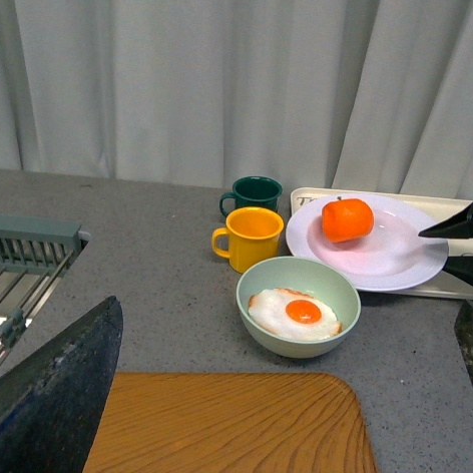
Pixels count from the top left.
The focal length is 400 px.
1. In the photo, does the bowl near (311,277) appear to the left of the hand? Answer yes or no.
no
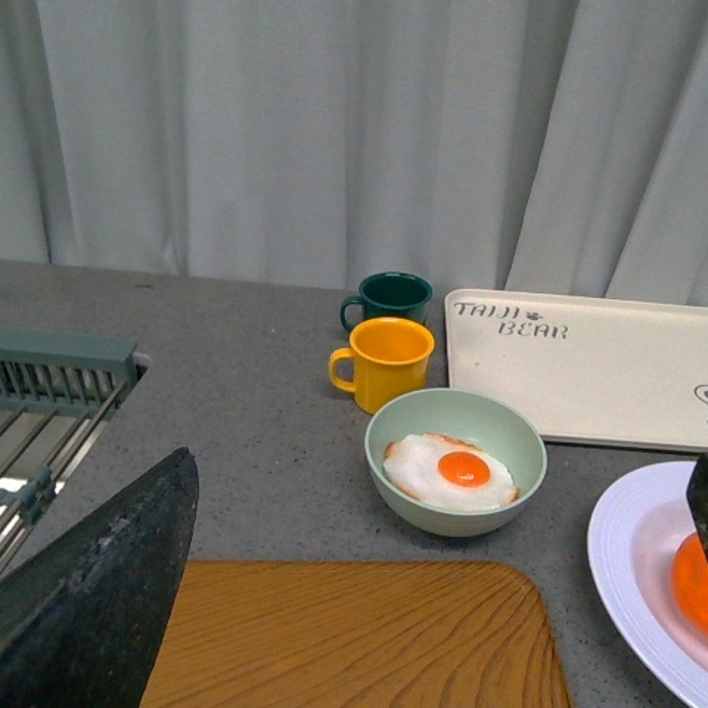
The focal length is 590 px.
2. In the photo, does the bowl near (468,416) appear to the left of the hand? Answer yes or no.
no
